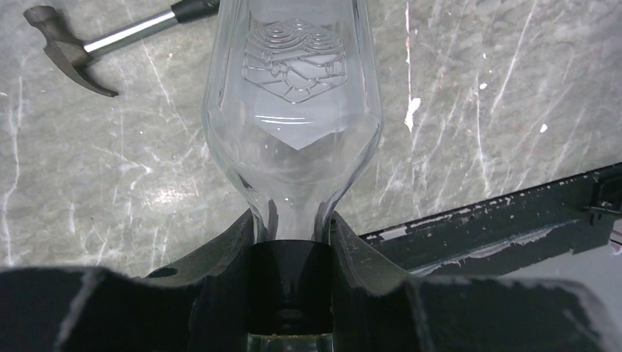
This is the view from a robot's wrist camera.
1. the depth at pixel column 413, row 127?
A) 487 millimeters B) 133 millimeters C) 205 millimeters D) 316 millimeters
D) 316 millimeters
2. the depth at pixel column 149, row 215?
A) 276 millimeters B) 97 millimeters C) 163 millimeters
A) 276 millimeters
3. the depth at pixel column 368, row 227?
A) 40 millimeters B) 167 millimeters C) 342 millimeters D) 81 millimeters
C) 342 millimeters
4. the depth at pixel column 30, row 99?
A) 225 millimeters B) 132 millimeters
A) 225 millimeters
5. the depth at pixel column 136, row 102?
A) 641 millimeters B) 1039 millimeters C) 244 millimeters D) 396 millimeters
C) 244 millimeters
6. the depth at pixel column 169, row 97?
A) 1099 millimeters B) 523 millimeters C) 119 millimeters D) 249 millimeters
D) 249 millimeters
